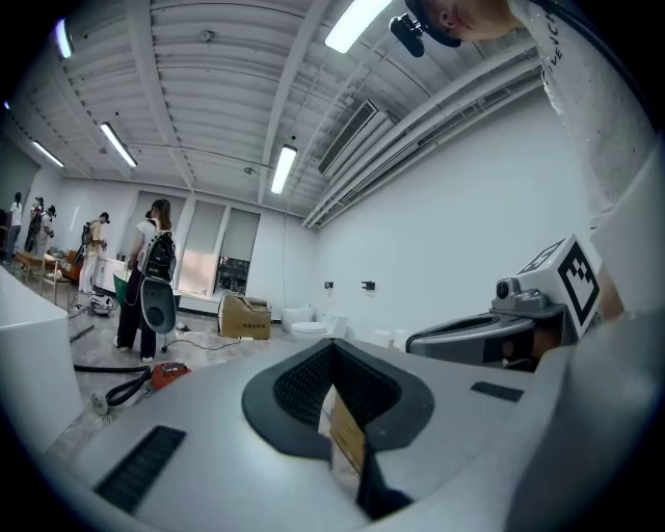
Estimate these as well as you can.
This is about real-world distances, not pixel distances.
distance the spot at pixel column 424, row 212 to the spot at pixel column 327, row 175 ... 5.1 ft
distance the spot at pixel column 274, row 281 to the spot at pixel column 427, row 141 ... 12.3 ft
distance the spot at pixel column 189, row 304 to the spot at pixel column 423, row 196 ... 14.8 ft
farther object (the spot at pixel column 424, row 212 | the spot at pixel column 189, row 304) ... the spot at pixel column 189, row 304
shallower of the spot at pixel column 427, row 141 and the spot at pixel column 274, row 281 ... the spot at pixel column 427, row 141
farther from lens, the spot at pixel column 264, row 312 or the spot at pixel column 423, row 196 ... the spot at pixel column 264, row 312
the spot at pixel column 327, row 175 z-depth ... 7.5 ft
